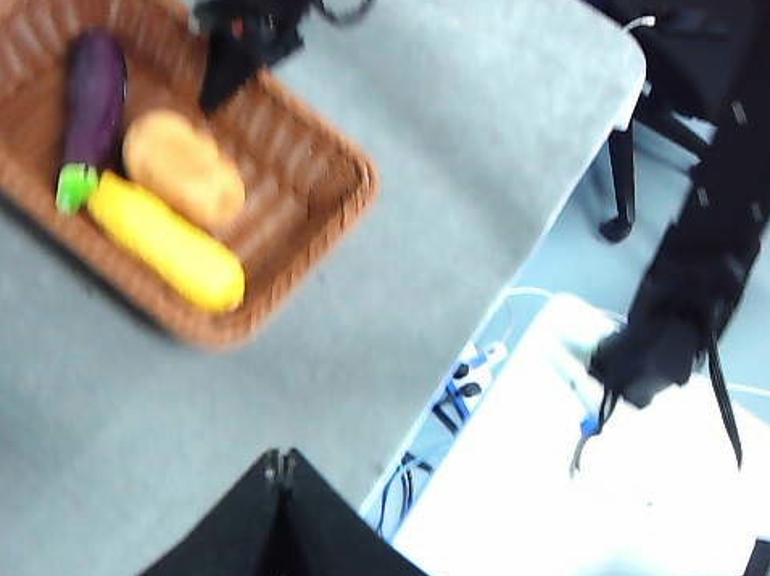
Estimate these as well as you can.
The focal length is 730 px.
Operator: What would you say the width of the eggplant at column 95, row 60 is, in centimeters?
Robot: Looks like 3.9 centimeters.
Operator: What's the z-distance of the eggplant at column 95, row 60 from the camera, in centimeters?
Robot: Looks like 58.0 centimeters.
